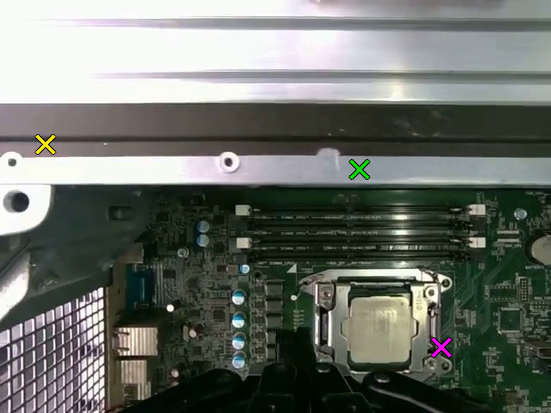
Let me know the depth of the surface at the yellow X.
0.077 m
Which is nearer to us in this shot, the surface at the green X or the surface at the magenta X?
The surface at the green X
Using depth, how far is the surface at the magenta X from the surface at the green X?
0.205 m
